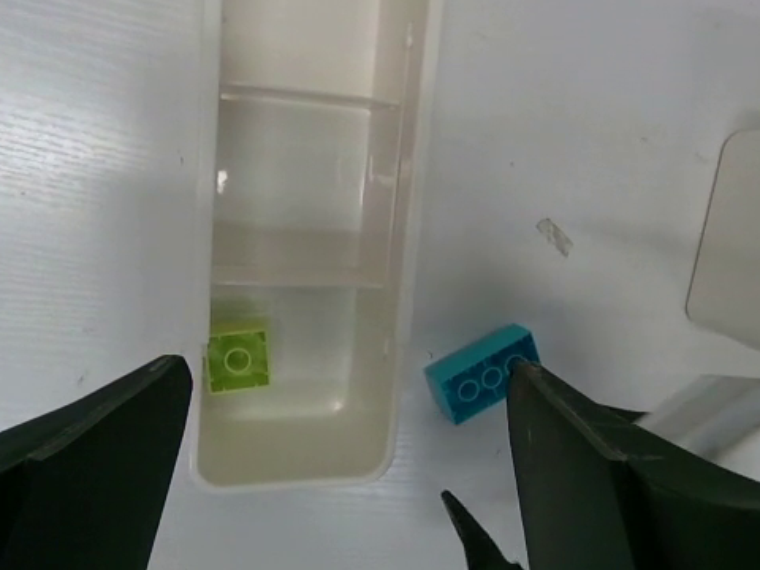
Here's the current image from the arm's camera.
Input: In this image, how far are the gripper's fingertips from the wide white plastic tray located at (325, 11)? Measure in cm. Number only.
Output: 22.4
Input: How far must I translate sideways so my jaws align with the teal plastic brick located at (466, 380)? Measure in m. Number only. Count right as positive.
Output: 0.065
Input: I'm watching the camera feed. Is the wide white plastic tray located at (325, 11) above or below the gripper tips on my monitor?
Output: above
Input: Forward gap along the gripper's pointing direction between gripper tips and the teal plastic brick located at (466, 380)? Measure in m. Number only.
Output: 0.112
